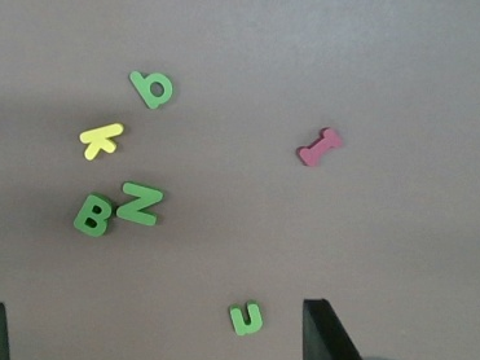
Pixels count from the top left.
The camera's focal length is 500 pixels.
The gap from the gripper tips to the small green letter at (92, 218) is around 23.9cm.
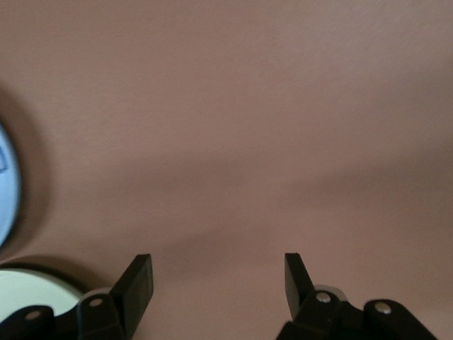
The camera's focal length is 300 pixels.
The gap from the gripper tips to the blue plate at (3, 170) is around 23.7cm.
